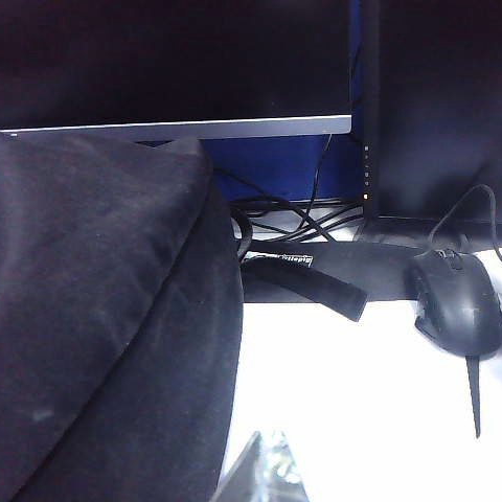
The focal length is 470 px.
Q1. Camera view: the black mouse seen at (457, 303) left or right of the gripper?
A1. right

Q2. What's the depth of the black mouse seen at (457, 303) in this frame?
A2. 35.5 centimetres

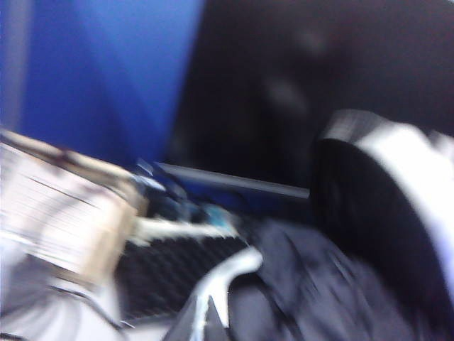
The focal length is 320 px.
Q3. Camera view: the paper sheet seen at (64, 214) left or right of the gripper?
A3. left

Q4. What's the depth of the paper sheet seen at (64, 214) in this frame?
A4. 41.0 centimetres

